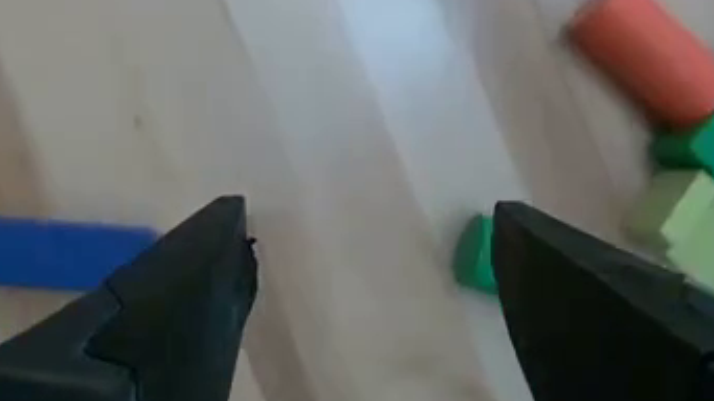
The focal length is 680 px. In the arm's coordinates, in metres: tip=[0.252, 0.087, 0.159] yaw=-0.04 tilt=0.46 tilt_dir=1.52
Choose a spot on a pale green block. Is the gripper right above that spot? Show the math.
Pale green block: at (662, 220)
Going straight down, the gripper lands at: (332, 199)
Offset right in the image ≈ 0.123 m
Offset up in the image ≈ -0.007 m
Image right, in the arm's axes = (cos(yaw), sin(yaw)) = (cos(-0.04), sin(-0.04)) = (0.999, -0.040)
Image up, in the arm's axes = (-sin(yaw), cos(yaw)) = (0.040, 0.999)
Move = offset right × image right + offset up × image up = 0.123 × (0.999, -0.040) + (-0.007) × (0.040, 0.999) = (0.123, -0.012) m
Goal = tip + move = (0.252, 0.087) + (0.123, -0.012) = (0.375, 0.075) m
Distance to move = √(0.123² + (-0.012)²) = 0.124 m
Lined up (within 0.02 m)? 0.124 ≥ 0.02, so no
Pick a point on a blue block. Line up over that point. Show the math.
Blue block: at (40, 253)
Going straight down, the gripper lands at: (332, 199)
Offset right in the image ≈ -0.110 m
Offset up in the image ≈ -0.020 m
Image right, in the arm's axes = (cos(yaw), sin(yaw)) = (cos(-0.04), sin(-0.04)) = (0.999, -0.040)
Image up, in the arm's axes = (-sin(yaw), cos(yaw)) = (0.040, 0.999)
Move = offset right × image right + offset up × image up = -0.110 × (0.999, -0.040) + (-0.020) × (0.040, 0.999) = (-0.111, -0.016) m
Goal = tip + move = (0.252, 0.087) + (-0.111, -0.016) = (0.141, 0.071) m
Distance to move = √((-0.111)² + (-0.016)²) = 0.112 m
Lined up already (within 0.02 m)? 0.112 ≥ 0.02, so no
